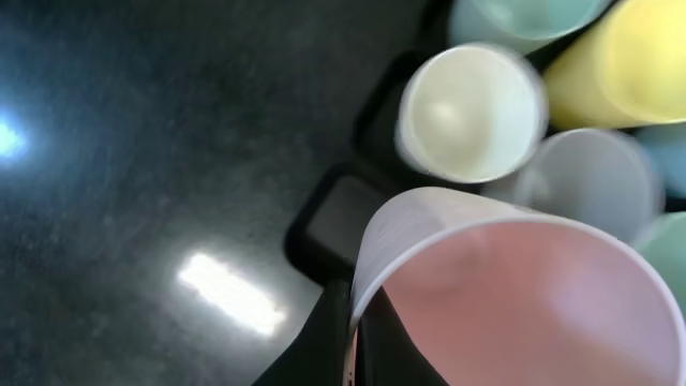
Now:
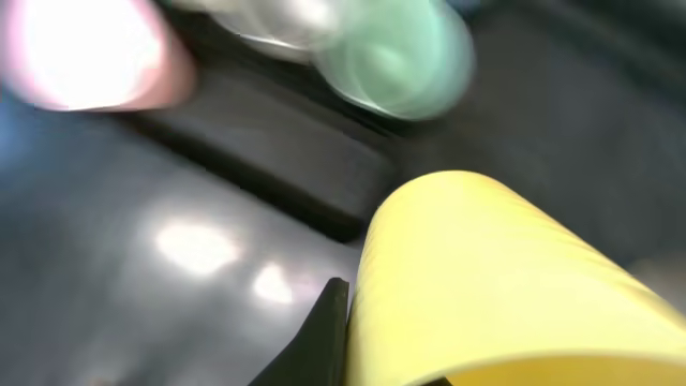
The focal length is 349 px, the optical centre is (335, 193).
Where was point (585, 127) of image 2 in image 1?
out of view
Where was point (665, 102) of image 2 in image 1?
out of view
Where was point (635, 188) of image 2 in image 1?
out of view
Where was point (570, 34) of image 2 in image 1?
out of view
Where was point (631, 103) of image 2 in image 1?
out of view
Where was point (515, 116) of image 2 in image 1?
out of view
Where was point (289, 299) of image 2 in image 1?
out of view
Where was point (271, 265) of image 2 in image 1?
out of view
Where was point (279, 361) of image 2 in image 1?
on the gripper
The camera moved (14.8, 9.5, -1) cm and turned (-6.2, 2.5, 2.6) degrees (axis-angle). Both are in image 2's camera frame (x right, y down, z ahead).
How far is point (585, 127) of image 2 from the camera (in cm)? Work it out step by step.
In image 1: out of view, so can't triangulate
Depth by eye ~ 31.2 cm
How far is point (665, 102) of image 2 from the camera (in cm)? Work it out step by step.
In image 1: out of view, so can't triangulate
Depth by eye ~ 31.0 cm
